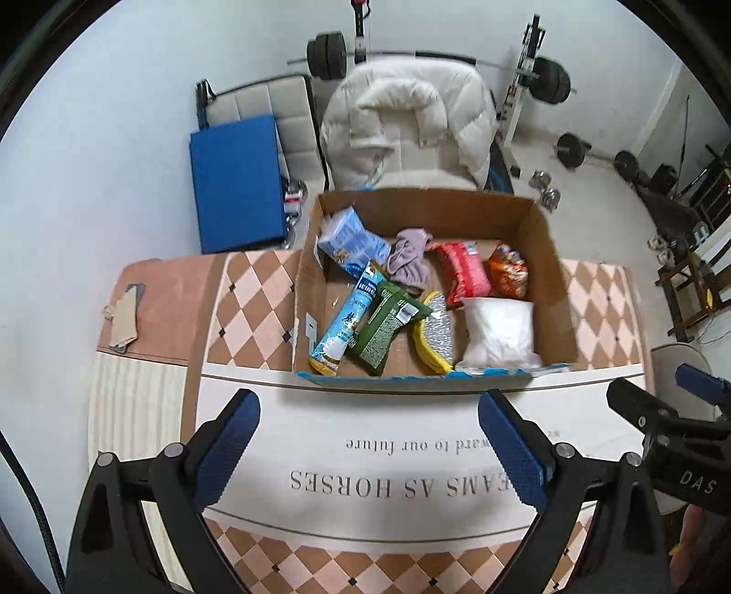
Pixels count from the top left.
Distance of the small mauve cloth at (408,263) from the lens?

42.8cm

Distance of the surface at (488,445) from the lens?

36.2cm

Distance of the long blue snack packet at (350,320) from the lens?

39.6cm

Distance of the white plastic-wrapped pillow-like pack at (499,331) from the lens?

35.8cm

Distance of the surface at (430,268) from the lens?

47.2cm

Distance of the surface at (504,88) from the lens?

138.9cm

